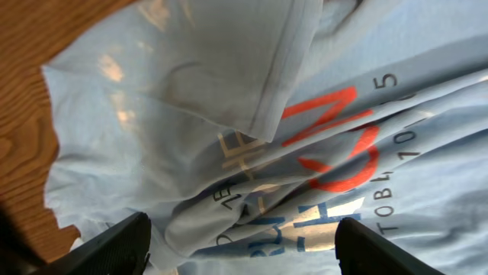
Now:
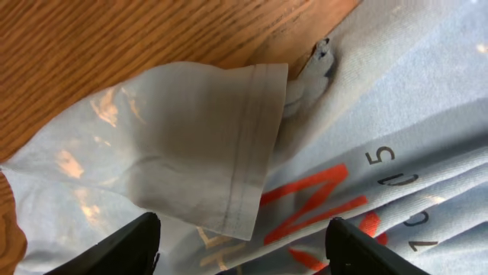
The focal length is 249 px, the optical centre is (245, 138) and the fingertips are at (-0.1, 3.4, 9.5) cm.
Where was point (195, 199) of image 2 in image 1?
[227, 104]
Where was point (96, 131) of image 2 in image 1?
[143, 35]
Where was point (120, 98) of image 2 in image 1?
[172, 2]
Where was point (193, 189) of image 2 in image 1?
[225, 95]
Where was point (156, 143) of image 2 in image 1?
[199, 50]
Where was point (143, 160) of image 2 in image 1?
[182, 66]
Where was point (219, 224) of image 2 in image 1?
[247, 127]
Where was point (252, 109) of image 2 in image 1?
[294, 16]
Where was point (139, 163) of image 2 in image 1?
[178, 69]
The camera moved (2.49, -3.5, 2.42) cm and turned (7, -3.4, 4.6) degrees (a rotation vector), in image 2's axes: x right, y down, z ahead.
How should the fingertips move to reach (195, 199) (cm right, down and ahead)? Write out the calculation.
Match in image 1: (227, 104)
Lens distortion: small
With the camera's turn undone = (227, 104) rotated by (-7, 3.4, -4.6) degrees = (240, 136)
Shift in y = 136 − 199 = -63 px
Pixels from centre = 136 − 138 = -2 px
Depth = (focal length × move down − pixels from centre × move ahead) / shift = (249 × (-3.5) − (-2) × 2.42) / (-63) = (-871.5 − (-4.84)) / (-63) = -866.66 / (-63) = 13.8 cm
Right of the camera = (x − centre x) × depth / focal length = (195 − 245) × 13.8 / 249 = -2.8 cm
Down from the camera = (y − centre y) × depth / focal length = (199 − 138) × 13.8 / 249 = 3.4 cm
Offset = (right, down, depth) − fingertips = (-2.8, 3.4, 13.8) − (-0.1, 3.4, 9.5) = (-2.7, 0.0, 4.3) cm
Between the fingers? no
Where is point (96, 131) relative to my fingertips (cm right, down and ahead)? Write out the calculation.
Match in image 1: (143, 35)
Lens distortion: small
With the camera's turn undone = (143, 35) rotated by (-7, 3.4, -4.6) degrees = (157, 78)
Shift in x = 157 − 96 = 61 px
Pixels from centre = 157 − 245 = -88 px
Depth = (focal length × move right − pixels from centre × move ahead) / shift = (249 × 2.49 − (-88) × 2.42) / 61 = (620.01 − (-212.96)) / 61 = 832.97 / 61 = 13.7 cm
Right of the camera = (x − centre x) × depth / focal length = (96 − 245) × 13.7 / 249 = -8.2 cm
Down from the camera = (y − centre y) × depth / focal length = (131 − 138) × 13.7 / 249 = -0.4 cm
Offset = (right, down, depth) − fingertips = (-8.2, -0.4, 13.7) − (-0.1, 3.4, 9.5) = (-8.1, -3.8, 4.2) cm
Between the fingers? no
